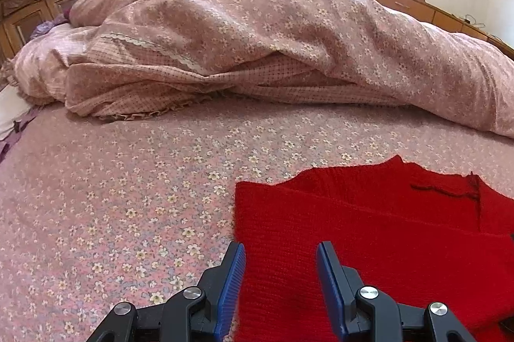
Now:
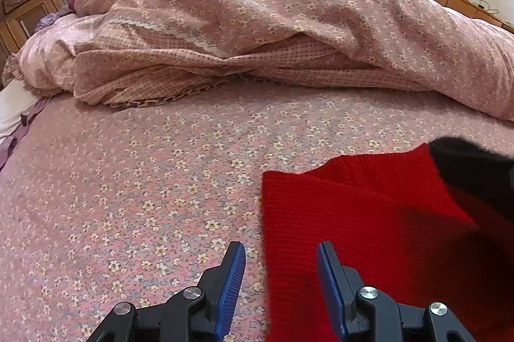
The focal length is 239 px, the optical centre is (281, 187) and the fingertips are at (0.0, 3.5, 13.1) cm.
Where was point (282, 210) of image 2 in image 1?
[256, 218]
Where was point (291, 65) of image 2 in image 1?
[269, 82]
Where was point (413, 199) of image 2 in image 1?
[385, 208]
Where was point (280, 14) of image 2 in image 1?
[258, 34]
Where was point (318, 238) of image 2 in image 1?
[291, 244]
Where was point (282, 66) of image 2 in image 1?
[260, 83]
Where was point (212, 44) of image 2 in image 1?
[195, 62]
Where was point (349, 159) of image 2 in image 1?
[320, 171]
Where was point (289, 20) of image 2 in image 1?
[267, 39]
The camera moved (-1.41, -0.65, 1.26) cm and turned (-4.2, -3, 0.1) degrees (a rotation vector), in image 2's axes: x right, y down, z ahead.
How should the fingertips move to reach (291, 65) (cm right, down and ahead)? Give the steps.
Same point in image 1: (269, 82)
Lens distortion: too large to triangulate
Depth by eye: about 27.8 cm
Right of the camera: about 1.3 cm
Down from the camera: about -15.6 cm
From the fingertips = (right, down, depth) - fingertips = (1.3, -15.6, 27.8) - (0.0, 3.5, 13.1) = (1.3, -19.1, 14.7) cm
Is that point where the fingertips would close? no
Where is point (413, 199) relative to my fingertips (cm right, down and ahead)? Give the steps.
Same point in image 1: (385, 208)
Lens distortion: too large to triangulate
Depth by eye: about 20.2 cm
Right of the camera: about 12.5 cm
Down from the camera: about 1.1 cm
From the fingertips = (right, down, depth) - fingertips = (12.5, 1.1, 20.2) - (0.0, 3.5, 13.1) = (12.5, -2.4, 7.1) cm
Is that point where the fingertips would close? no
